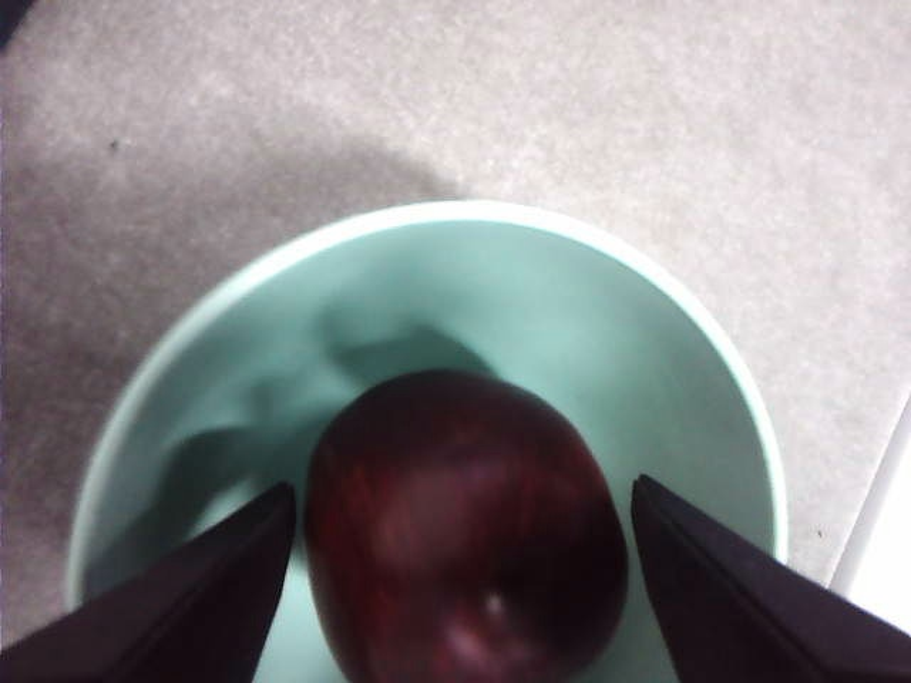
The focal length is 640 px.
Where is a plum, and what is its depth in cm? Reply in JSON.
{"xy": [463, 534], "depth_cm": 9.2}
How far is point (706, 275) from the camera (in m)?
0.183
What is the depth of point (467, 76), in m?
0.163
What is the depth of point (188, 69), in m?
0.147
